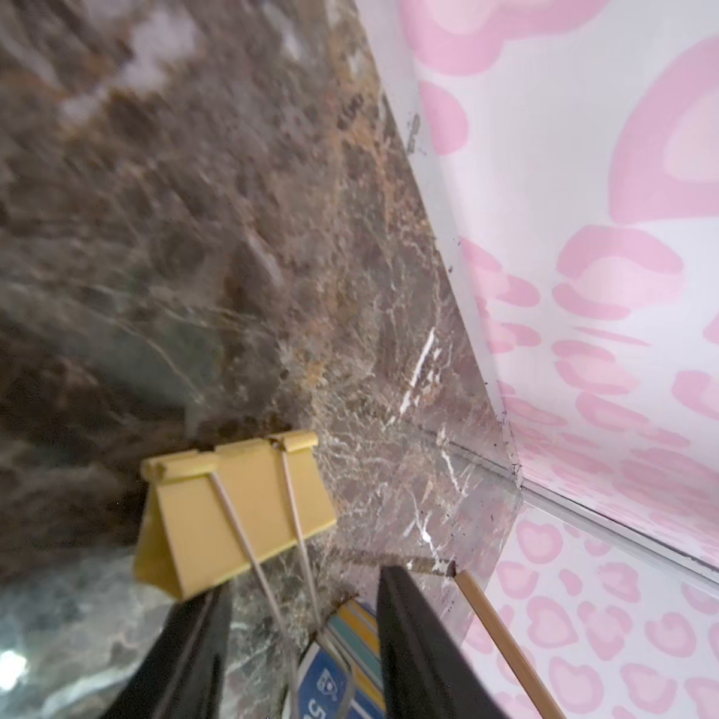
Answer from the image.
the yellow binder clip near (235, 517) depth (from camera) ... 4 inches.
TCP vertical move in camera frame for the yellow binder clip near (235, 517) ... Up.
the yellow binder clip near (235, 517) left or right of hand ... Left.
